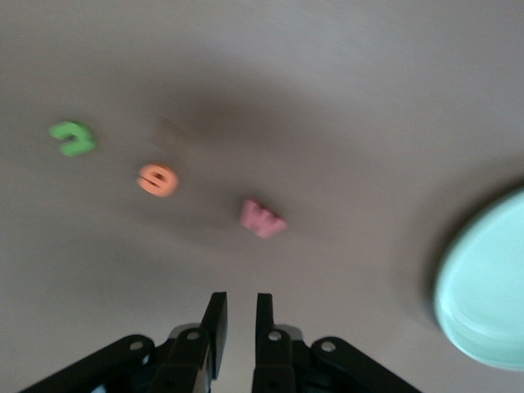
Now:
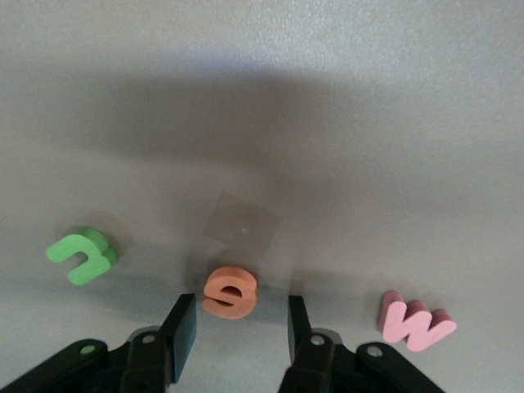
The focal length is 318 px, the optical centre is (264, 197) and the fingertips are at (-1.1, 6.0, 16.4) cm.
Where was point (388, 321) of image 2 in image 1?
[246, 213]
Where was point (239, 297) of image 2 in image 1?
[164, 182]
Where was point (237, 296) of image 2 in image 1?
[163, 181]
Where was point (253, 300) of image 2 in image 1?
[173, 186]
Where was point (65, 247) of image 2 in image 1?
[63, 129]
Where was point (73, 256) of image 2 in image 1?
[67, 136]
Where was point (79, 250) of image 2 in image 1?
[72, 132]
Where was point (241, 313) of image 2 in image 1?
[164, 193]
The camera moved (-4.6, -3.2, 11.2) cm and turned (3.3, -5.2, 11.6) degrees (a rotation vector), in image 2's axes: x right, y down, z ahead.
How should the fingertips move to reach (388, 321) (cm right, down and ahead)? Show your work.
In image 1: (246, 213)
Lens distortion: small
With the camera's turn undone = (246, 213) rotated by (-3.3, 5.2, -11.6) degrees = (280, 232)
Shift in x = 280 − 388 = -108 px
Pixels from centre = 280 − 264 = 16 px
Depth = (focal length × move right − pixels from centre × move ahead) ÷ shift = (318 × (-4.6) − 16 × 11.2) ÷ (-108) = (-1462.8 − 179.2) ÷ (-108) = -1642 ÷ (-108) = 15.2 cm
Right of the camera = (x − centre x) × depth ÷ focal length = (388 − 264) × 15.2 ÷ 318 = 5.9 cm
Down from the camera = (y − centre y) × depth ÷ focal length = (321 − 197) × 15.2 ÷ 318 = 5.9 cm
From the fingertips = (right, down, depth) − fingertips = (5.9, 5.9, 15.2) − (-1.1, 6.0, 16.4) = (7.0, -0.1, -1.2) cm
Between the fingers? no
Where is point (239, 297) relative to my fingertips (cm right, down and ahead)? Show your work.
In image 1: (164, 182)
Lens distortion: small
With the camera's turn undone = (164, 182) rotated by (-3.3, 5.2, -11.6) degrees = (196, 217)
Shift in y = 217 − 297 = -80 px
Pixels from centre = 217 − 197 = 20 px
Depth = (focal length × move down − pixels from centre × move ahead) ÷ shift = (318 × (-3.2) − 20 × 11.2) ÷ (-80) = (-1017.6 − 224) ÷ (-80) = -1241.6 ÷ (-80) = 15.5 cm
Right of the camera = (x − centre x) × depth ÷ focal length = (239 − 264) × 15.5 ÷ 318 = -1.2 cm
Down from the camera = (y − centre y) × depth ÷ focal length = (297 − 197) × 15.5 ÷ 318 = 4.9 cm
From the fingertips = (right, down, depth) − fingertips = (-1.2, 4.9, 15.5) − (-1.1, 6.0, 16.4) = (-0.1, -1.1, -0.9) cm
Between the fingers? maybe
